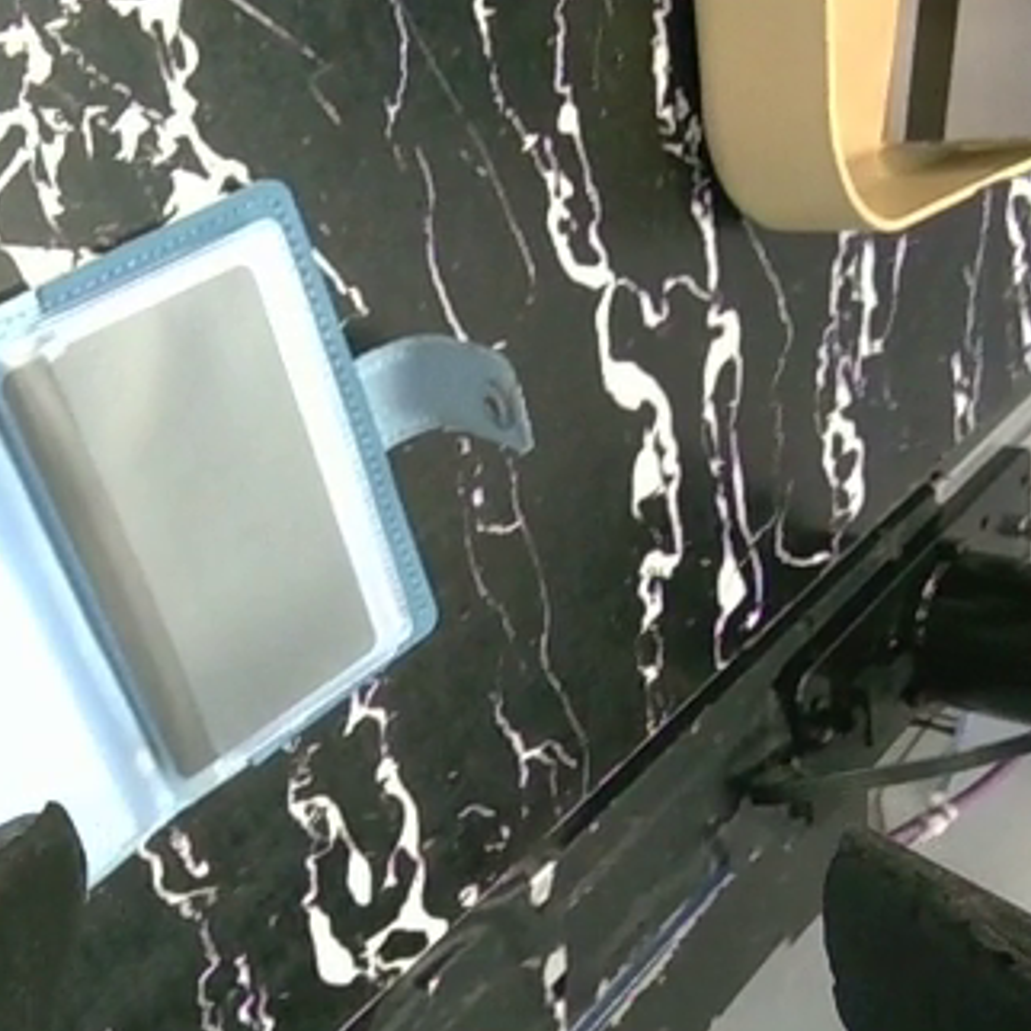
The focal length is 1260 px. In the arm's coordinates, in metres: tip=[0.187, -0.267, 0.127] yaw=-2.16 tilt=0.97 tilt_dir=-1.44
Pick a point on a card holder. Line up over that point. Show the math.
Card holder: pixel (75, 555)
Going straight down, the gripper lands at: (11, 670)
Error right in the image ≈ 0.014 m
Error up in the image ≈ 0.019 m
Image right, in the arm's axes = (cos(yaw), sin(yaw)) = (cos(-2.16), sin(-2.16)) = (-0.556, -0.831)
Image up, in the arm's axes = (-sin(yaw), cos(yaw)) = (0.831, -0.556)
Move = error right × image right + error up × image up = 0.014 × (-0.556, -0.831) + 0.019 × (0.831, -0.556) = (0.008, -0.022) m
New position = tip + move = (0.187, -0.267) + (0.008, -0.022) = (0.195, -0.289) m
Length of the move = √(0.008² + (-0.022)²) = 0.023 m
Lined up before the move (within 0.02 m)? 0.023 ≥ 0.02, so no
